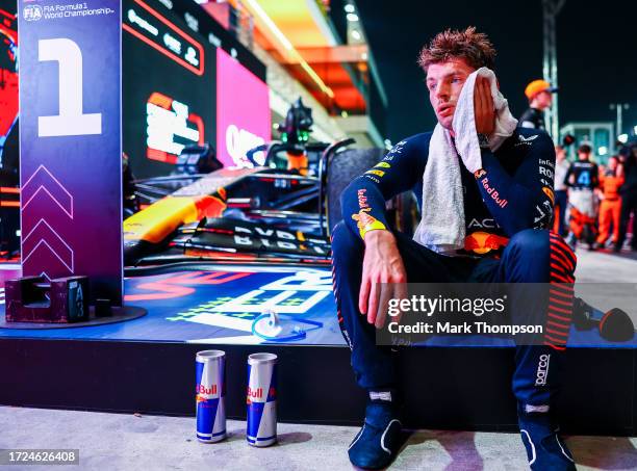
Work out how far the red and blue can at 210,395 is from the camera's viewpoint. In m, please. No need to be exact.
around 1.60 meters
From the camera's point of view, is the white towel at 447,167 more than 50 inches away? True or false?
true
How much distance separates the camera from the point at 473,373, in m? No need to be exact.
around 1.70 meters
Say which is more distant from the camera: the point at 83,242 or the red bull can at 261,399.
the point at 83,242
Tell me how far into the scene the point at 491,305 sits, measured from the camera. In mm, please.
around 1646 millimeters
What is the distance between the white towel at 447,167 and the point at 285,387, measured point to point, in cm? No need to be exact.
around 57 centimeters
